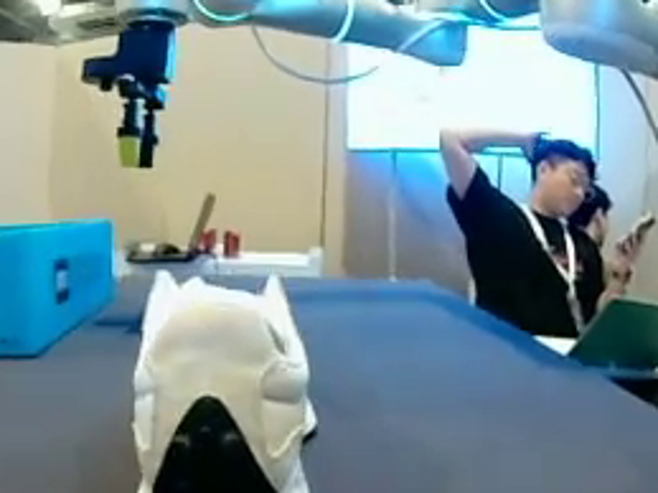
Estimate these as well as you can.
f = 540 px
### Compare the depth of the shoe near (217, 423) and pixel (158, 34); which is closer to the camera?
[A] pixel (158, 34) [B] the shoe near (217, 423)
B

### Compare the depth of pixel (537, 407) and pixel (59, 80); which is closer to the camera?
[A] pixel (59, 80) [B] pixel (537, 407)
B

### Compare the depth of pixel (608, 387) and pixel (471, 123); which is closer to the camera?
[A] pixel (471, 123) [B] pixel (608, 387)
B

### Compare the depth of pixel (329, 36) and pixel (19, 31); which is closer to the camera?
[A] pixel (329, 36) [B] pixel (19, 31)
A

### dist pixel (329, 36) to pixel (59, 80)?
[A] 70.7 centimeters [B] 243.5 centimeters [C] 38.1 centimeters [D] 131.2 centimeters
B

